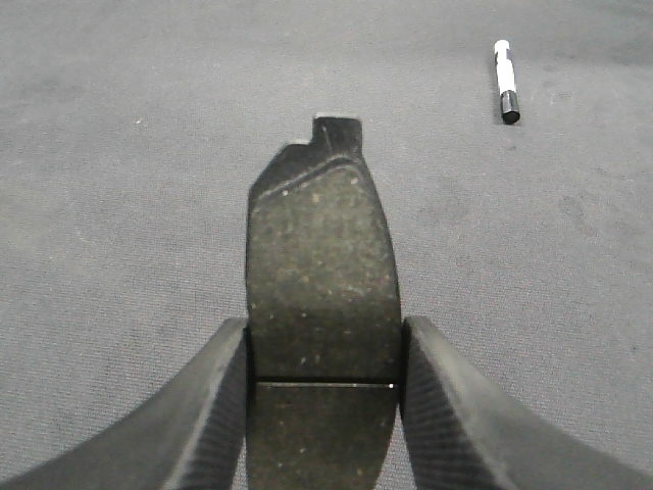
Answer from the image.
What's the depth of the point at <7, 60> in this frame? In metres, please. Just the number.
0.605
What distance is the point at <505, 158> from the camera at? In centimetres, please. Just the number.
47.9
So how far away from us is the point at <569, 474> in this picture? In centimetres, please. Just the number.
6.1
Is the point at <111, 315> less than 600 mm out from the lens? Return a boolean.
true
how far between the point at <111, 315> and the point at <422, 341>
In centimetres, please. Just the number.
33.4
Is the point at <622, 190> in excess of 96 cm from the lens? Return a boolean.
false
